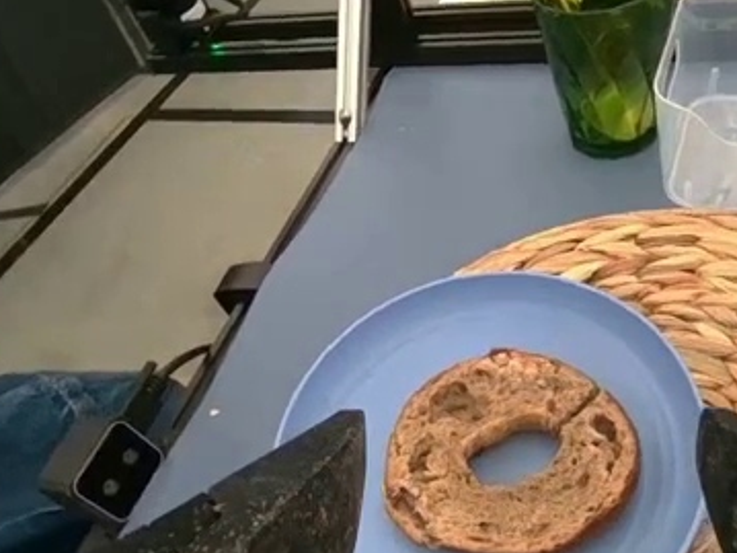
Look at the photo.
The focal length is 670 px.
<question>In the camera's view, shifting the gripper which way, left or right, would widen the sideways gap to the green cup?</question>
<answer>Left</answer>
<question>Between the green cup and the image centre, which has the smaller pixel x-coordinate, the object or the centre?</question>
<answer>The centre</answer>
